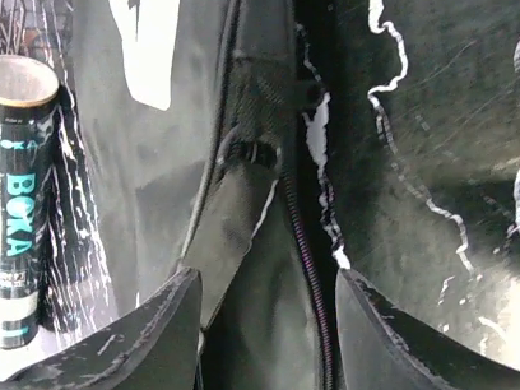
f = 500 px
<question>The white logo located at x=148, y=32 sideways from the fingers: how far? Round it. Use a full sentence.</question>
<answer>With respect to the gripper tips, the lateral displacement of the white logo located at x=148, y=32 is 2 inches to the left.</answer>
<question>How far is it, along the gripper's heading, from the fingertips to the white logo located at x=148, y=32? Round it. Use a full sentence.</question>
<answer>Ignoring sideways offset, the white logo located at x=148, y=32 is ahead of the fingertips along the tool axis by 4 inches.</answer>
